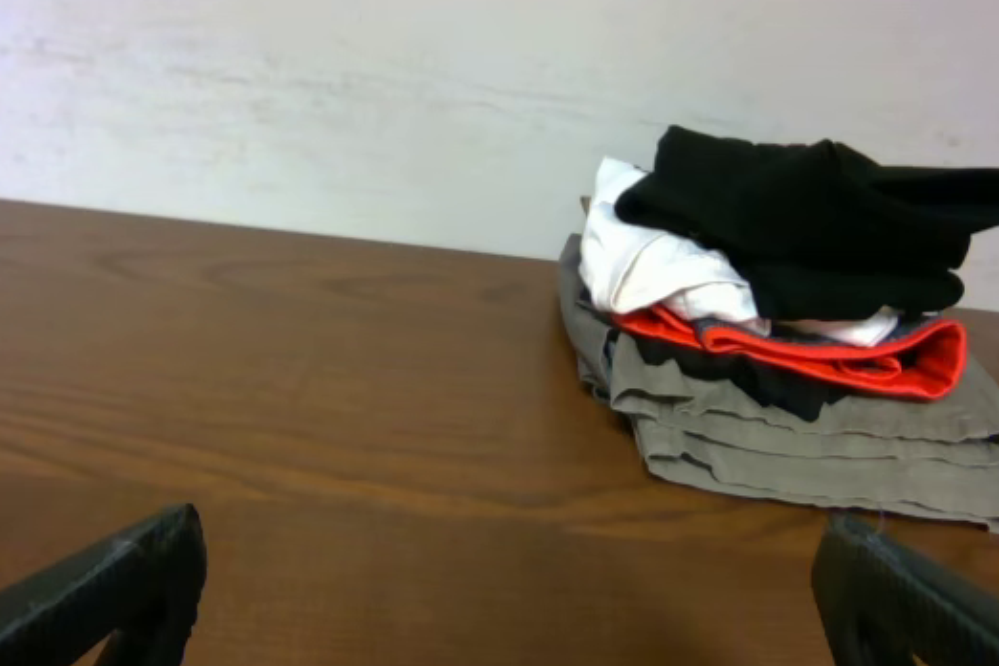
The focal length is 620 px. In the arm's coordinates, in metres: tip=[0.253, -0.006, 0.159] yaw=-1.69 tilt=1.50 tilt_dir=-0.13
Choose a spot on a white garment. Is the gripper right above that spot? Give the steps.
White garment: pixel (643, 266)
Going straight down, the gripper lands: below the picture
Gap right in the picture ≈ 0.083 m
Gap up in the picture ≈ 0.276 m
Picture right, in the arm's axes = (cos(yaw), sin(yaw)) = (cos(-1.69), sin(-1.69)) = (-0.119, -0.993)
Picture up, in the arm's axes = (-sin(yaw), cos(yaw)) = (0.993, -0.119)
Move = gap right × picture right + gap up × picture up = 0.083 × (-0.119, -0.993) + 0.276 × (0.993, -0.119) = (0.264, -0.115) m
New position = tip + move = (0.253, -0.006) + (0.264, -0.115) = (0.517, -0.121) m
Length of the move = √(0.264² + (-0.115)²) = 0.288 m
Lined up (within 0.02 m)? 0.288 ≥ 0.02, so no
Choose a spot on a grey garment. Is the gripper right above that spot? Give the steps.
Grey garment: pixel (929, 460)
Going straight down, the gripper lands: below the picture
Gap right in the picture ≈ 0.254 m
Gap up in the picture ≈ 0.216 m
Picture right, in the arm's axes = (cos(yaw), sin(yaw)) = (cos(-1.69), sin(-1.69)) = (-0.119, -0.993)
Picture up, in the arm's axes = (-sin(yaw), cos(yaw)) = (0.993, -0.119)
Move = gap right × picture right + gap up × picture up = 0.254 × (-0.119, -0.993) + 0.216 × (0.993, -0.119) = (0.184, -0.278) m
New position = tip + move = (0.253, -0.006) + (0.184, -0.278) = (0.437, -0.284) m
Length of the move = √(0.184² + (-0.278)²) = 0.333 m
Lined up (within 0.02 m)? 0.333 ≥ 0.02, so no
